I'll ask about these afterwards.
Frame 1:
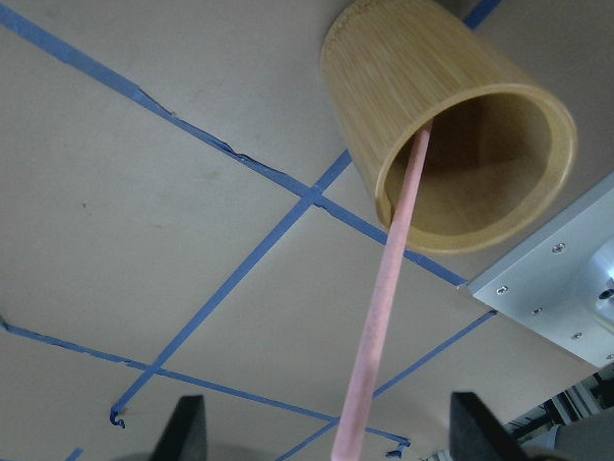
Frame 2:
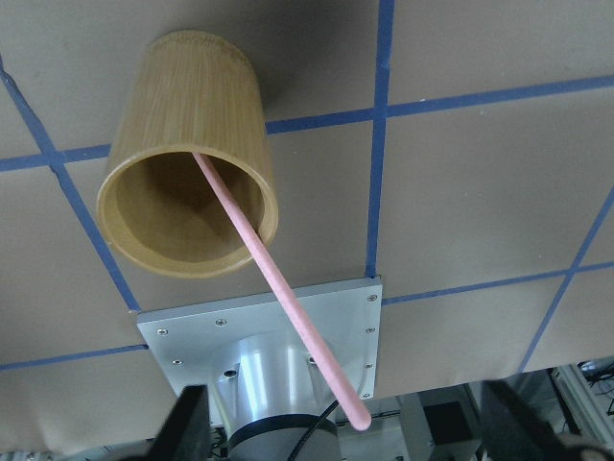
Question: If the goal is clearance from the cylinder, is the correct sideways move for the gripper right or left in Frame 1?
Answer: left

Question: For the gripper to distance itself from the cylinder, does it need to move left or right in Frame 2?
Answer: right

